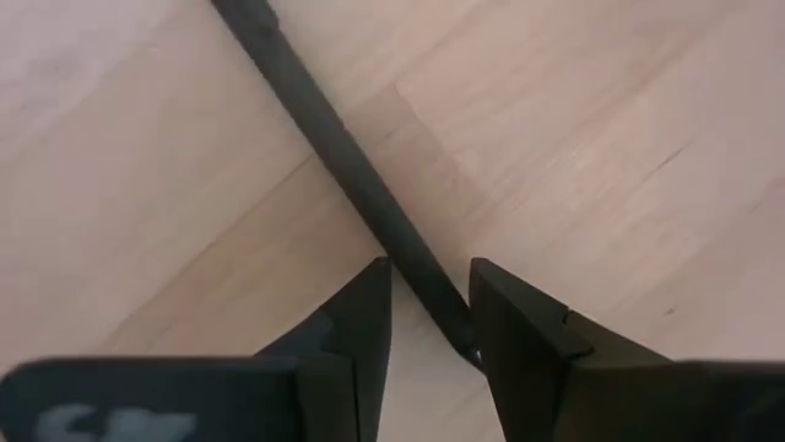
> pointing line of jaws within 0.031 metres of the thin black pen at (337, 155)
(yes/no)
no
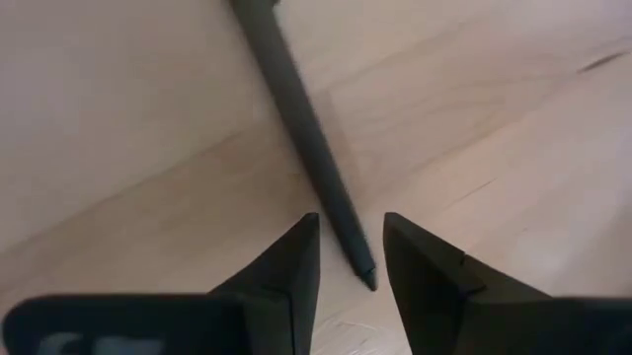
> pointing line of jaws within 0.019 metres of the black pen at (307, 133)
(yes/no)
no
